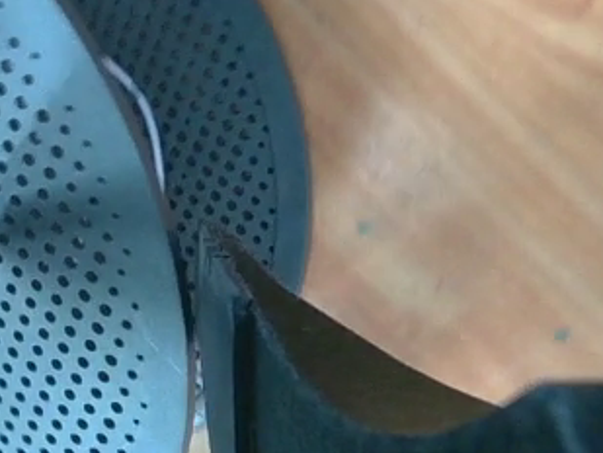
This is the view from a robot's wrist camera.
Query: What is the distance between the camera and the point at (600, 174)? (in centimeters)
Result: Approx. 18.1cm.
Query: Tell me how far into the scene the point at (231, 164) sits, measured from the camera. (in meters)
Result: Approx. 0.194m.
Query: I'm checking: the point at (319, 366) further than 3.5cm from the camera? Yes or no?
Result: Yes.
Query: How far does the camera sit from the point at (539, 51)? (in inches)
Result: Approx. 6.8in.
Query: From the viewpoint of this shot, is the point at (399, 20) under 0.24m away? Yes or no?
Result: Yes.
